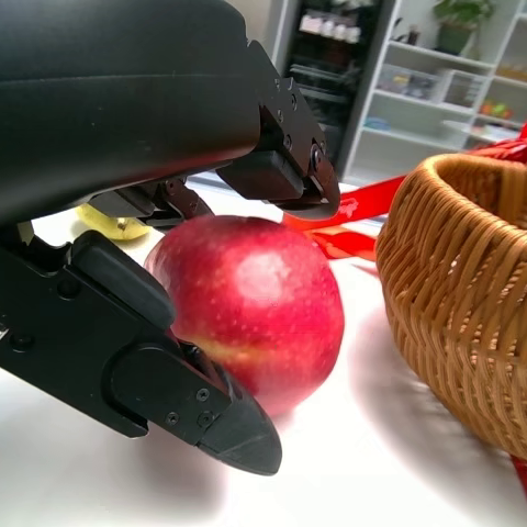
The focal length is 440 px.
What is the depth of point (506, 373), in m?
0.13
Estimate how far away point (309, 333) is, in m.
0.13
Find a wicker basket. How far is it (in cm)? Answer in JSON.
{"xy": [492, 286], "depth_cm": 13.5}
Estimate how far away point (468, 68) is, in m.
3.37
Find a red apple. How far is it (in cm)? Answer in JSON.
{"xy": [261, 296], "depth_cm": 12.4}
